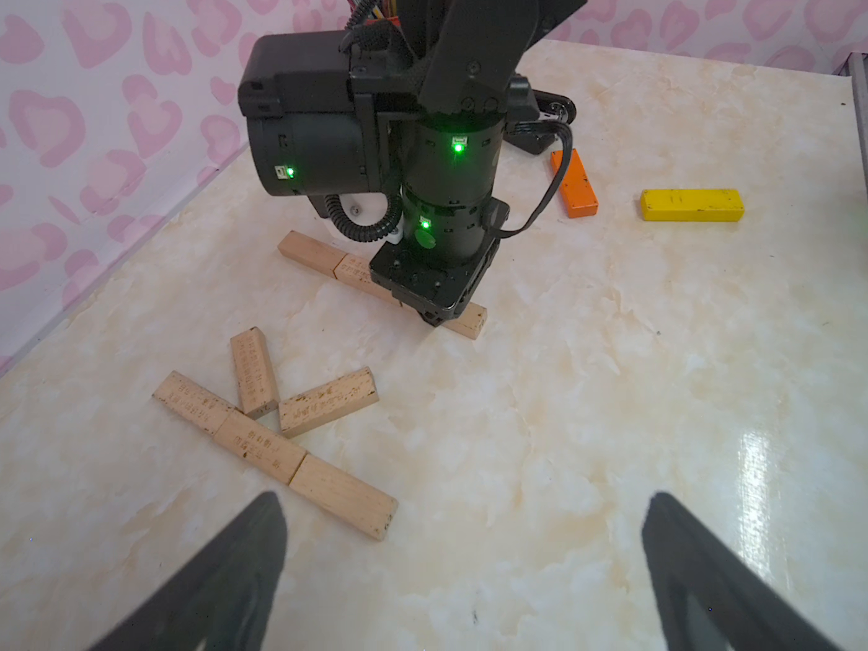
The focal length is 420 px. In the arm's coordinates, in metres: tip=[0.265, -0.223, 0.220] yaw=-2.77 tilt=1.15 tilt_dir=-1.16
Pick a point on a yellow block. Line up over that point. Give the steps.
Yellow block: pixel (668, 205)
Going straight down, the gripper lands at: (496, 590)
Error right in the image ≈ 0.184 m
Error up in the image ≈ 0.285 m
Image right, in the arm's axes = (cos(yaw), sin(yaw)) = (cos(-2.77), sin(-2.77)) = (-0.932, -0.363)
Image up, in the arm's axes = (-sin(yaw), cos(yaw)) = (0.363, -0.932)
Move = error right × image right + error up × image up = 0.184 × (-0.932, -0.363) + 0.285 × (0.363, -0.932) = (-0.068, -0.332) m
New position = tip + move = (0.265, -0.223) + (-0.068, -0.332) = (0.197, -0.555) m
Distance to move = √((-0.068)² + (-0.332)²) = 0.339 m
Lined up before the move (within 0.02 m)? 0.339 ≥ 0.02, so no
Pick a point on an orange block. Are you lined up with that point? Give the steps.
Orange block: pixel (577, 192)
Going straight down, the gripper lands at: (496, 590)
Error right in the image ≈ 0.100 m
Error up in the image ≈ 0.311 m
Image right, in the arm's axes = (cos(yaw), sin(yaw)) = (cos(-2.77), sin(-2.77)) = (-0.932, -0.363)
Image up, in the arm's axes = (-sin(yaw), cos(yaw)) = (0.363, -0.932)
Move = error right × image right + error up × image up = 0.100 × (-0.932, -0.363) + 0.311 × (0.363, -0.932) = (0.020, -0.326) m
New position = tip + move = (0.265, -0.223) + (0.020, -0.326) = (0.285, -0.549) m
Distance to move = √(0.020² + (-0.326)²) = 0.327 m
Lined up (within 0.02 m)? 0.327 ≥ 0.02, so no
